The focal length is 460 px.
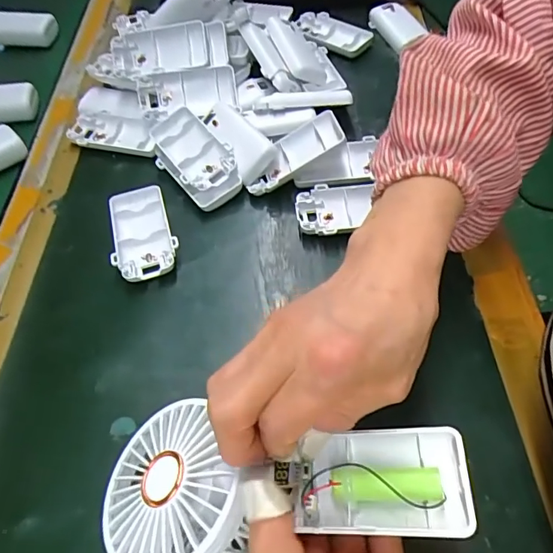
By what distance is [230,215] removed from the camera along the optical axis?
0.413 metres

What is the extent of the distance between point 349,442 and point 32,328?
0.253 meters

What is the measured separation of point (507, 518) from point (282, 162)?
0.313m

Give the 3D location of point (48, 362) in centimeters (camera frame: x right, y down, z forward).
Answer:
(-16.2, 6.1, 32.9)

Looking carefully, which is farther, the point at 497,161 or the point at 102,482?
the point at 102,482

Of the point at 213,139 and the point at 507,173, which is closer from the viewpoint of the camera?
the point at 507,173

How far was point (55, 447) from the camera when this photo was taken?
29.7 centimetres

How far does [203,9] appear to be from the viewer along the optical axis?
46.4cm

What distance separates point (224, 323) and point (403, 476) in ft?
0.579

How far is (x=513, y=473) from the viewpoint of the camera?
0.276m

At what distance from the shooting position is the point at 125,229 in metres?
0.393

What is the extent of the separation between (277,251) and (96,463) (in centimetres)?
19.9

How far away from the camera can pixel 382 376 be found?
195mm

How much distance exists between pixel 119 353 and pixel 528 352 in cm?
28.6

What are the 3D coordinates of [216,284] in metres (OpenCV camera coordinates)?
(-0.046, 0.006, 0.361)

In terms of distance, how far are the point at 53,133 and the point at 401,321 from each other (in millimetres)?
431

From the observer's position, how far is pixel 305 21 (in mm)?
572

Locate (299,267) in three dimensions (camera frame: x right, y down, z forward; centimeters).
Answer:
(1.9, -0.7, 37.3)

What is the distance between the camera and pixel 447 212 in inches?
8.82

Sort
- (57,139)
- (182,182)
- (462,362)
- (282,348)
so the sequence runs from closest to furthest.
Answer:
(282,348) < (462,362) < (182,182) < (57,139)

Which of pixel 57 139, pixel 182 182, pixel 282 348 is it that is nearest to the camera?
pixel 282 348

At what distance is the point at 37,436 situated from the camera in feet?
0.984

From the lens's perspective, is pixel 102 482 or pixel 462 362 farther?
pixel 462 362
